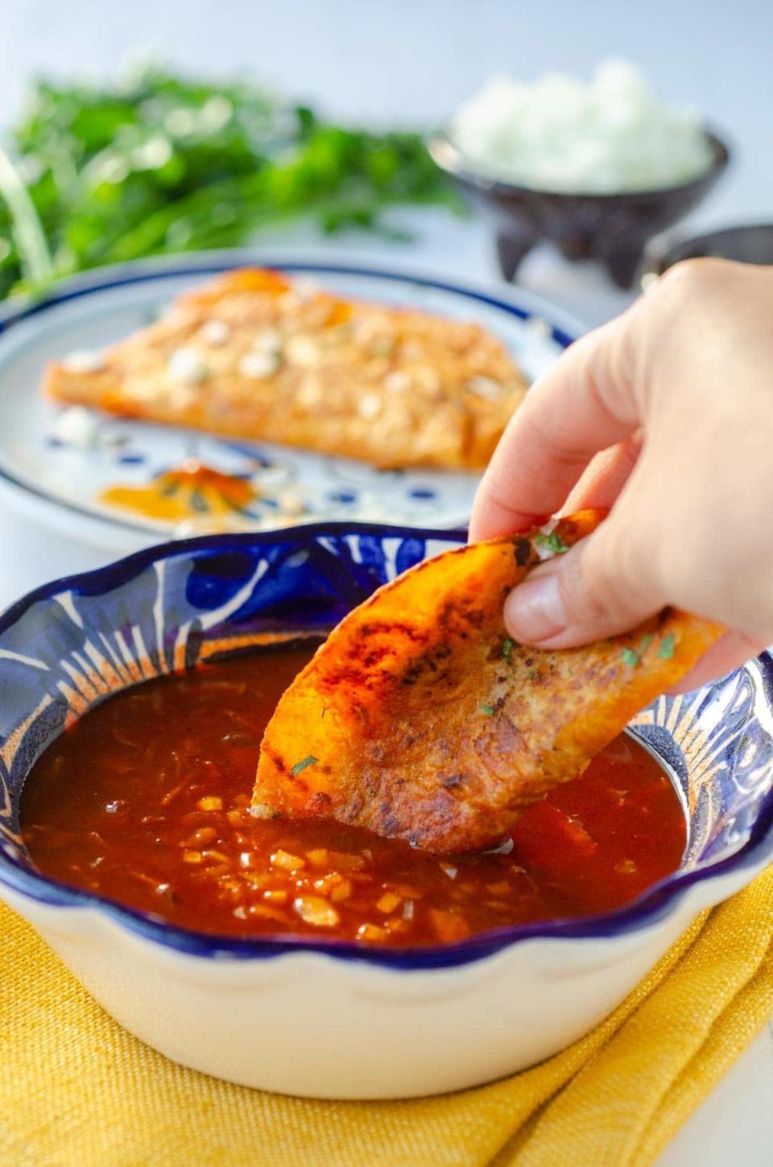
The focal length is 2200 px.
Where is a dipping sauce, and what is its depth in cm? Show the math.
Position in the image: (316, 874)
Edges: (26, 790), (671, 869)
Apparent size = √((671 - 26)² + (869 - 790)²) = 650 px
True size ≈ 14.4 cm
Distance from the camera = focal length × true size / apparent size = 2200 × 14.4 / 650 = 48.7 cm
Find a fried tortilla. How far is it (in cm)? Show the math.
Position in the image: (307, 373)
Edges: (48, 367), (521, 394)
Apparent size = √((521 - 48)² + (394 - 367)²) = 474 px
True size ≈ 15.5 cm
Distance from the camera = focal length × true size / apparent size = 2200 × 15.5 / 474 = 71.9 cm
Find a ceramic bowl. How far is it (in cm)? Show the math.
Position in the image: (577, 212)
Edges: (467, 199), (694, 208)
Apparent size = √((694 - 467)² + (208 - 199)²) = 227 px
True size ≈ 8.0 cm
Distance from the camera = focal length × true size / apparent size = 2200 × 8.0 / 227 = 77.5 cm
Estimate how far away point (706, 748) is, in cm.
50.4
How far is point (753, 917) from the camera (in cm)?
50.3
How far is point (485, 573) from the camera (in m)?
0.47
